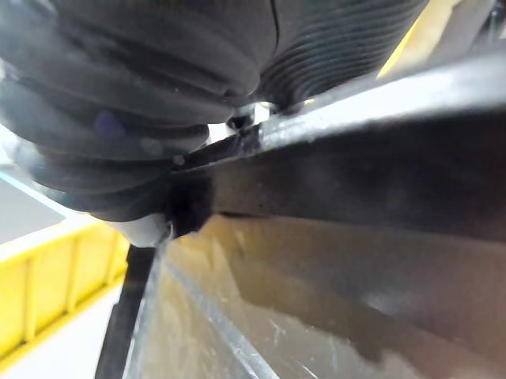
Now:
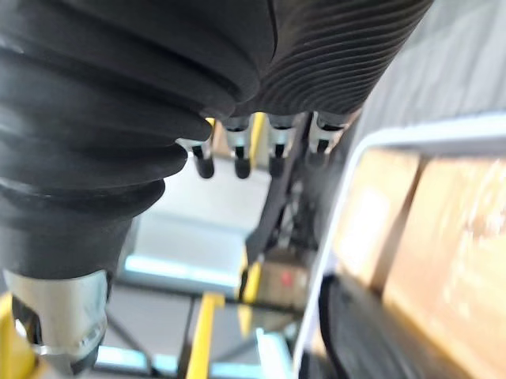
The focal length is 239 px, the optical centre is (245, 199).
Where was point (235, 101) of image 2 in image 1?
on the gripper
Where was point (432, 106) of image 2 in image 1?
out of view
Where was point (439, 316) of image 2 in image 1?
out of view
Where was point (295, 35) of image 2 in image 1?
on the gripper
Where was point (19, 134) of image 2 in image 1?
moved
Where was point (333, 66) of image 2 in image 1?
on the gripper
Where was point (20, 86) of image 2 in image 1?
moved
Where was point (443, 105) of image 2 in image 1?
out of view
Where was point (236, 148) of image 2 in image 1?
moved
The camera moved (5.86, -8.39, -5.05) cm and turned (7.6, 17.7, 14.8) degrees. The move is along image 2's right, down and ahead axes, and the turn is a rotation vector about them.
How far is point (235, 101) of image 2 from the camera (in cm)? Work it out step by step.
Match in image 1: it moves with the camera, so can't triangulate
Estimated depth ≈ 7.0 cm
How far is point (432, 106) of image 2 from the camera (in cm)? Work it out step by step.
Match in image 1: out of view, so can't triangulate
Estimated depth ≈ 94.2 cm
